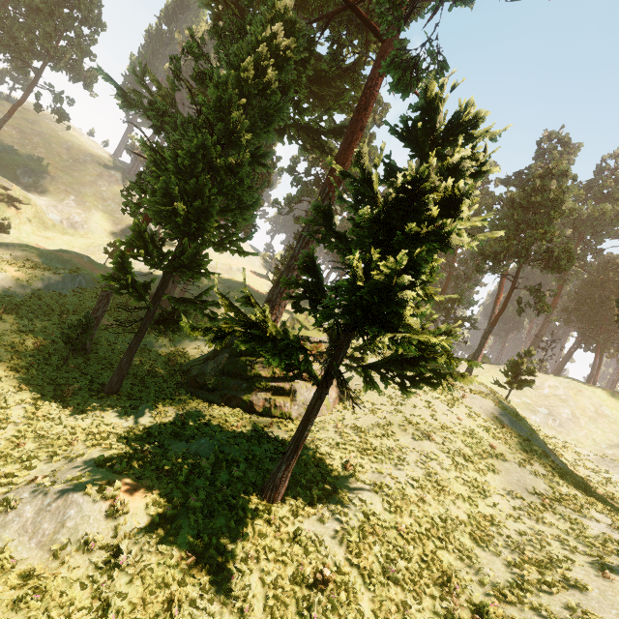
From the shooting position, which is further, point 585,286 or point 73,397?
point 585,286

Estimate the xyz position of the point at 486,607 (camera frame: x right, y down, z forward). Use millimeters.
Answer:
(5327, 8955, 9289)

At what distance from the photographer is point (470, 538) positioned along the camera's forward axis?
12297 mm

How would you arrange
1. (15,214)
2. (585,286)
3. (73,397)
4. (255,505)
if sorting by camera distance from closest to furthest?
(255,505) < (73,397) < (15,214) < (585,286)

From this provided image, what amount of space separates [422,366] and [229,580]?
8642 mm

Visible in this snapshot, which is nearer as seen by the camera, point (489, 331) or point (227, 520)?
point (227, 520)

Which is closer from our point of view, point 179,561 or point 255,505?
point 179,561

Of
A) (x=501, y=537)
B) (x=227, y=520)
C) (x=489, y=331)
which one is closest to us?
(x=227, y=520)

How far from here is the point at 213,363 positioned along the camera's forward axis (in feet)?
66.3

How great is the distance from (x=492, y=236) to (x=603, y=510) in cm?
1629

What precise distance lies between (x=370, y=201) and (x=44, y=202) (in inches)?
2446

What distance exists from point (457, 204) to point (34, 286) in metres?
33.5

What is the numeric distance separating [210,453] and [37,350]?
50.3 ft

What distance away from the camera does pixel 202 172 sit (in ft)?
53.9

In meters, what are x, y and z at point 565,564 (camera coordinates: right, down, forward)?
(9.32, 9.28, 11.27)

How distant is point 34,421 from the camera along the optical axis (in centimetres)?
1423

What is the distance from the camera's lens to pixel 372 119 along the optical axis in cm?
4753

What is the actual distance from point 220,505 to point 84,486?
13.9 ft

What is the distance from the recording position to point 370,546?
1059 centimetres

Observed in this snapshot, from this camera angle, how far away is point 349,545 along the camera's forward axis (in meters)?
10.3

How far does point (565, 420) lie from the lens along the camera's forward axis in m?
31.3

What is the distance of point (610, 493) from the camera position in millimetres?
22000

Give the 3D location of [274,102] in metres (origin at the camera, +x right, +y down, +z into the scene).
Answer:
(-2.00, -11.76, 17.55)
